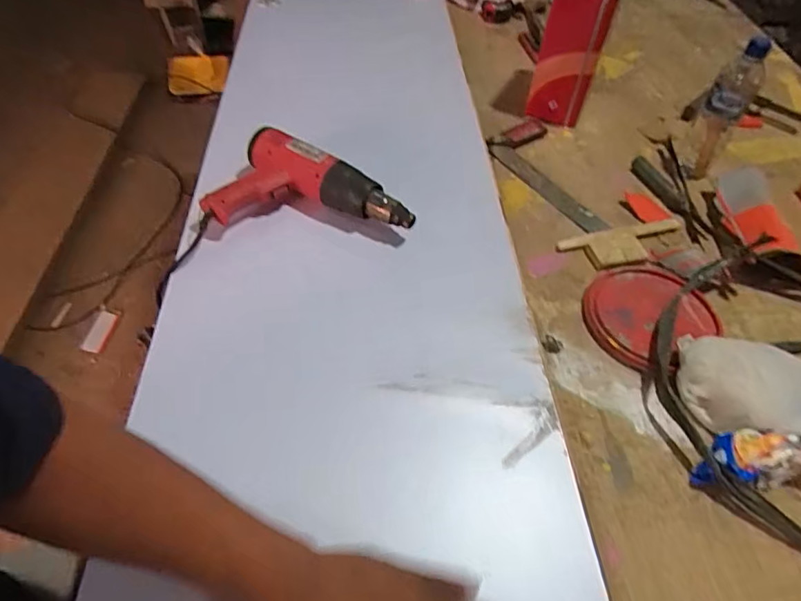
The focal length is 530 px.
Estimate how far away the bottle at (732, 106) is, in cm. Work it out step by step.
Edge pixels: (765, 35), (682, 168)
Physical size: about 25.4 cm
Size in the image = sqrt((765 - 682)^2 + (168 - 35)^2) = 157 px
Distance = focal length * physical size / size in the image = 530 * 25.4 / 157 = 85.7 cm
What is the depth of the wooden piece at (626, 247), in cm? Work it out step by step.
Edge pixels: (556, 249), (682, 226)
Physical size: about 19.6 cm
Size in the image = sqrt((682 - 556)^2 + (249 - 226)^2) = 128 px
Distance = focal length * physical size / size in the image = 530 * 19.6 / 128 = 81.2 cm
